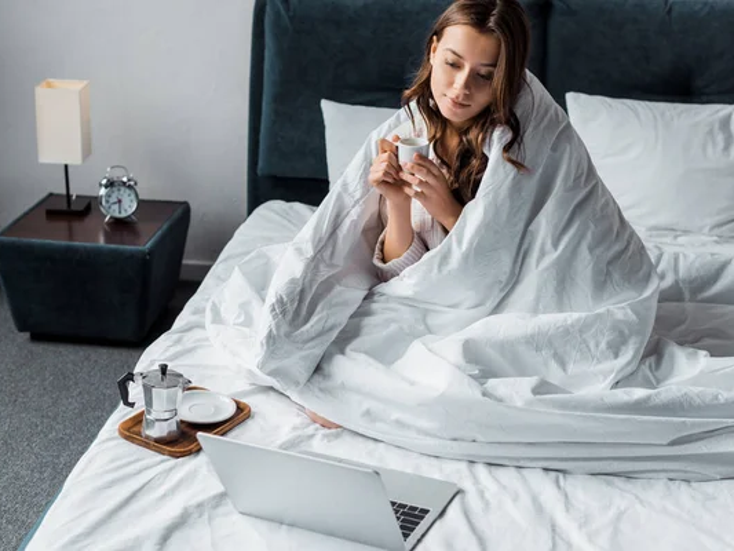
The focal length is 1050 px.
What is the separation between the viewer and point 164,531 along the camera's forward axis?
1.59m

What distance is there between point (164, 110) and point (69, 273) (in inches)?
30.1

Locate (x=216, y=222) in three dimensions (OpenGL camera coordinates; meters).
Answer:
(-0.53, 0.19, -3.70)

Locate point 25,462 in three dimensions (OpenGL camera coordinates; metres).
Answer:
(-0.84, -0.46, -2.60)

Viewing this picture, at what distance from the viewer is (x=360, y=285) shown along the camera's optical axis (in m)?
2.21

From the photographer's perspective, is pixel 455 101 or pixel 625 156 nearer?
pixel 455 101

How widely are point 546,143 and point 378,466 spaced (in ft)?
2.35

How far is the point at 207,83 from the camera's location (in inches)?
139

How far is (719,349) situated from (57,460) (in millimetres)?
1585

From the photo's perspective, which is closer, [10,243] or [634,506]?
[634,506]

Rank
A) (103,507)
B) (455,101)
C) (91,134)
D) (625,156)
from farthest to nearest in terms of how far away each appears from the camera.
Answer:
1. (91,134)
2. (625,156)
3. (455,101)
4. (103,507)

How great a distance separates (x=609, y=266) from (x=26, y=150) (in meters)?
2.33

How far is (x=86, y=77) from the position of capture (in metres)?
3.54

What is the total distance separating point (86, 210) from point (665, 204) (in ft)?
5.82

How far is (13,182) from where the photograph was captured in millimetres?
3705

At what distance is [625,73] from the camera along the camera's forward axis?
3.17 meters

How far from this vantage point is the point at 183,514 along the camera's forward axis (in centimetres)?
163

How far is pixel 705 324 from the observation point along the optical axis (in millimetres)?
2277

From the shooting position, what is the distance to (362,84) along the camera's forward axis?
322 cm

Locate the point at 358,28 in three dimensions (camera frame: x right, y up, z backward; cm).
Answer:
(-2, 74, -317)

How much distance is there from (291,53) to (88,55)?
0.76 metres

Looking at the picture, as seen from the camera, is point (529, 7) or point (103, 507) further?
point (529, 7)

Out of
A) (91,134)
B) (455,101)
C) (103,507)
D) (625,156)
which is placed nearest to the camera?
(103,507)
